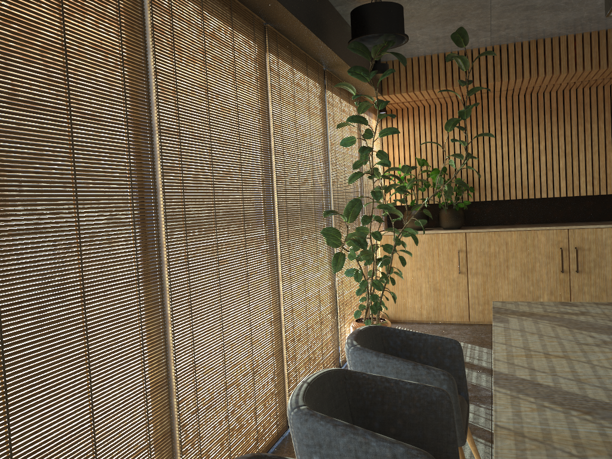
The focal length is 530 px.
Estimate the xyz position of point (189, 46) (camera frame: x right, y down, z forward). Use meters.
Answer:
(-0.64, -0.99, 2.88)

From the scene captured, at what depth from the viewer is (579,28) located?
231 inches

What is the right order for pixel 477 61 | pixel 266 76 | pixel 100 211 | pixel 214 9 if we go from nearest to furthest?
pixel 100 211 → pixel 214 9 → pixel 266 76 → pixel 477 61

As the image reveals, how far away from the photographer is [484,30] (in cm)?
574

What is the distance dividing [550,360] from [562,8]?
4109 mm

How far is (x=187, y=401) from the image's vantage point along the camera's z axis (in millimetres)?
2735

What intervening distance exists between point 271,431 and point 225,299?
1166 mm

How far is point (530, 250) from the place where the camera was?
6.82 m

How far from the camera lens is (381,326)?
134 inches

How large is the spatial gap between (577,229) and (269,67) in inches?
185

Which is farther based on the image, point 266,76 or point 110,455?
point 266,76

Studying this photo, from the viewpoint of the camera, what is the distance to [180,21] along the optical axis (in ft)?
9.27

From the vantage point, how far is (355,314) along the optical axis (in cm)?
558

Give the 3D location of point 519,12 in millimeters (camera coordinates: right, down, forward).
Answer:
(2102, -2137, 5229)

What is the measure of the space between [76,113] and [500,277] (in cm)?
608

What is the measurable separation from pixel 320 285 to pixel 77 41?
10.6 feet

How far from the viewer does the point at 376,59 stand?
4.51 metres

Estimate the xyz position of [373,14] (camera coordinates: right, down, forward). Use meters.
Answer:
(0.55, -1.75, 4.31)

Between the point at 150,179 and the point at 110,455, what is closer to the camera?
the point at 110,455

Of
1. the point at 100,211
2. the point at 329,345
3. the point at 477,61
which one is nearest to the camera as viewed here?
the point at 100,211

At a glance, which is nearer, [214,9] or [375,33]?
[214,9]

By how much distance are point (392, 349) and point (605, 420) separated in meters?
1.65

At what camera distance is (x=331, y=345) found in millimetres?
5169
